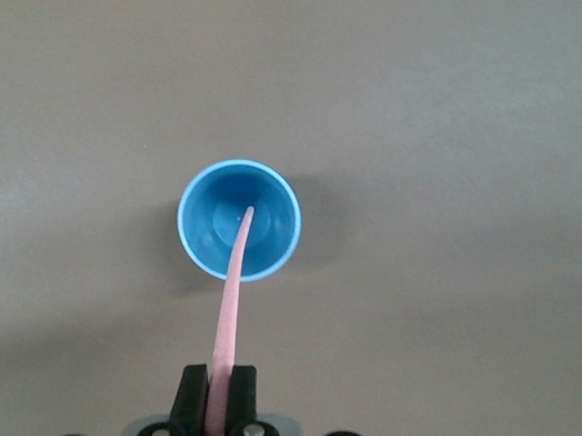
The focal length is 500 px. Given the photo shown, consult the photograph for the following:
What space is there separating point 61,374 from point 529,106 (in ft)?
1.524

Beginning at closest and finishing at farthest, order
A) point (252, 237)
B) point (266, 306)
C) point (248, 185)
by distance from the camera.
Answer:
point (248, 185)
point (252, 237)
point (266, 306)

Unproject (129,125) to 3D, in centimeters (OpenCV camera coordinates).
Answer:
(-13.8, -7.9, 41.7)

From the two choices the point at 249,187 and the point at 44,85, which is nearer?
the point at 249,187

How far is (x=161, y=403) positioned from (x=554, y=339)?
0.342m

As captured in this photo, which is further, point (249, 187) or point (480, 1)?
point (480, 1)

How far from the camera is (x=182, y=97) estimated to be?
42.0cm

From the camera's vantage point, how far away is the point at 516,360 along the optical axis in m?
0.445

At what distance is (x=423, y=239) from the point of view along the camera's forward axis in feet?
1.436

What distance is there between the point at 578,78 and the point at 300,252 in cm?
28.4

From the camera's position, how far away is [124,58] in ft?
1.364

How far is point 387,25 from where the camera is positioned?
433 millimetres

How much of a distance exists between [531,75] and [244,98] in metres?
0.248

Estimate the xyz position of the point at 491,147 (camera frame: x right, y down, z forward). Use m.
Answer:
(0.171, -0.061, 0.441)

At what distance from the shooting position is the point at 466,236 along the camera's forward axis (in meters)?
0.440

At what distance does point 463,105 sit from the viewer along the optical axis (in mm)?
439

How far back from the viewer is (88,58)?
0.413 meters
